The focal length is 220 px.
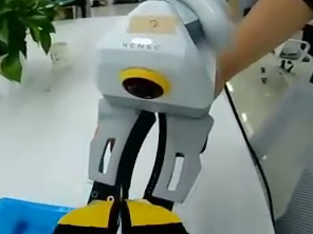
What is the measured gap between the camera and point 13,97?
536 millimetres

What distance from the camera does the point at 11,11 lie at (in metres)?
0.384

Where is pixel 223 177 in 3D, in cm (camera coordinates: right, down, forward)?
(11.4, 10.0, 35.1)

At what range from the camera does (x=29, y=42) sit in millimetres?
992

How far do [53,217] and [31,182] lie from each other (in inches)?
4.34

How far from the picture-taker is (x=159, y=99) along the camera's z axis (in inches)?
5.17

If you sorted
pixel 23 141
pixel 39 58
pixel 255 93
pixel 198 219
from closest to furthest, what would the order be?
pixel 198 219 → pixel 23 141 → pixel 39 58 → pixel 255 93

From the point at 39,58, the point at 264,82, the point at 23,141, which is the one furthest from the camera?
the point at 264,82

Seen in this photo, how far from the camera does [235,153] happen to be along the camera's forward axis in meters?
0.396

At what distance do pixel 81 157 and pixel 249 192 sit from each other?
29.0 centimetres

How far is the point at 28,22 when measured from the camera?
1.438 ft

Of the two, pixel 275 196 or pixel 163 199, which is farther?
pixel 275 196

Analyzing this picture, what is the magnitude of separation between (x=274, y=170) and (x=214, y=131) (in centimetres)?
15.0

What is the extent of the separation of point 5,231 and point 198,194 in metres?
0.280

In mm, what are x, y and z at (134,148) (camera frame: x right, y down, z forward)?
(-16, 24, 167)

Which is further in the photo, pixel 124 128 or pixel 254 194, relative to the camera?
pixel 254 194

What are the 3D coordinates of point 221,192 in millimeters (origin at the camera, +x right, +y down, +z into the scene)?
(104, 117, 326)

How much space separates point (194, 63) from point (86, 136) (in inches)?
14.16

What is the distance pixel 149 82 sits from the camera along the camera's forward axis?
113 mm

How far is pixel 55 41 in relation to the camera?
3.251ft

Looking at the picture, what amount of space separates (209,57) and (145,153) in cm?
29.0

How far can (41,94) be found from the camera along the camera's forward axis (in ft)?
1.815

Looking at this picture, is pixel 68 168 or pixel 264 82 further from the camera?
pixel 264 82
